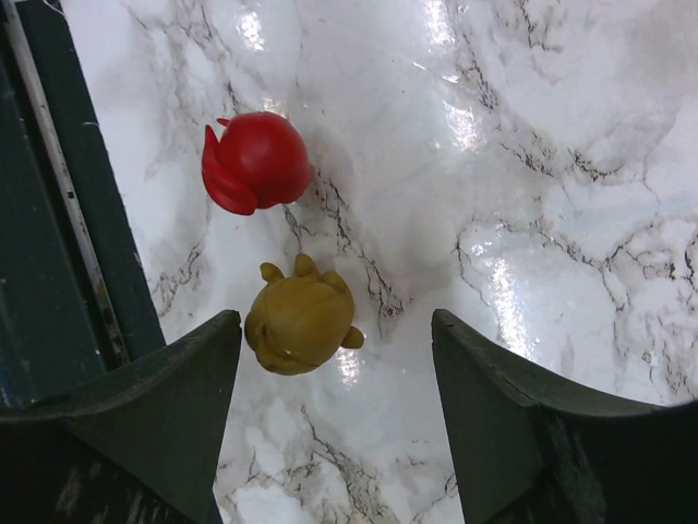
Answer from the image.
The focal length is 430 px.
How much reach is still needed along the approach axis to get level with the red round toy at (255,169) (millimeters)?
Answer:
Close to 34 mm.
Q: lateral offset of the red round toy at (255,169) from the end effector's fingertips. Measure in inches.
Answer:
About 1.0 in left.
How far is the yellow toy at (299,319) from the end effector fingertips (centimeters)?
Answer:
The yellow toy at (299,319) is 1.2 cm away.
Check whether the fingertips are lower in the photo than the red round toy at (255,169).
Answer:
Yes.
